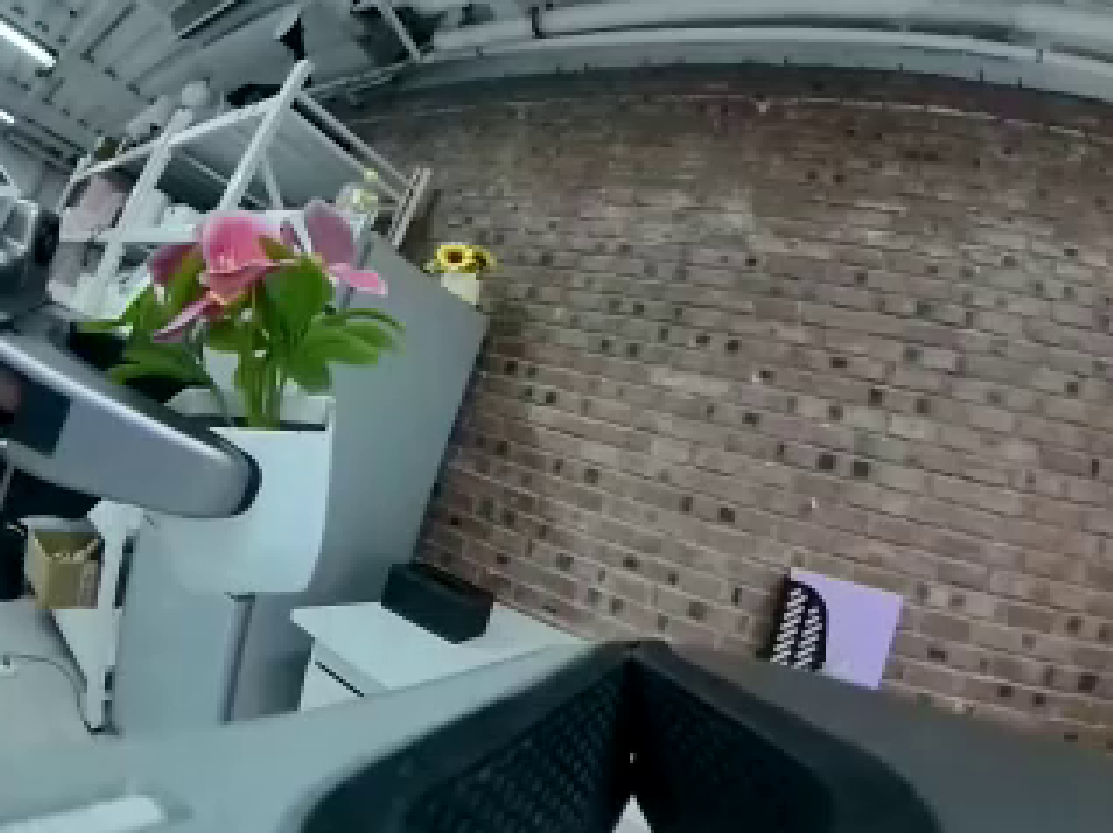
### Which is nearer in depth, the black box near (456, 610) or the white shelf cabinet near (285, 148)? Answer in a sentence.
The closer one is the black box.

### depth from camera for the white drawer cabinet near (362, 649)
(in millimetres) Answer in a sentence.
The depth is 802 millimeters.

